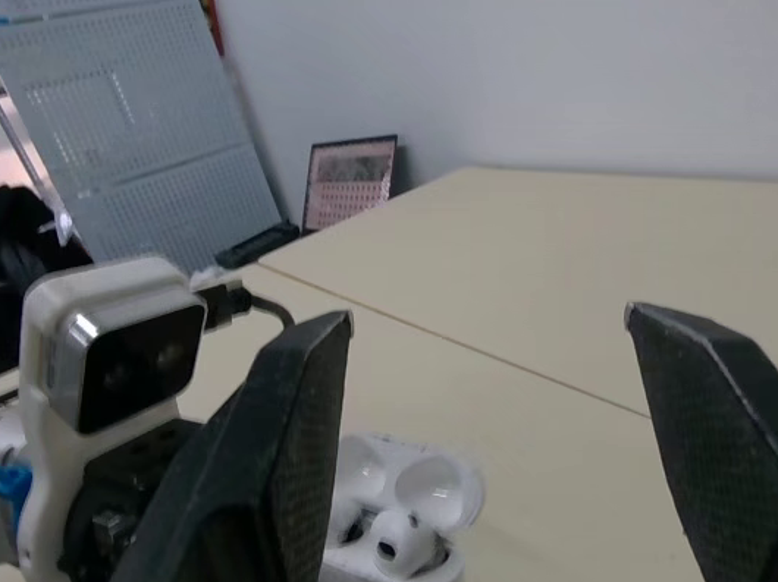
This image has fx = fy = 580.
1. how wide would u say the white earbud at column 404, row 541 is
0.7 inches
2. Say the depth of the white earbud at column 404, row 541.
5.8 inches
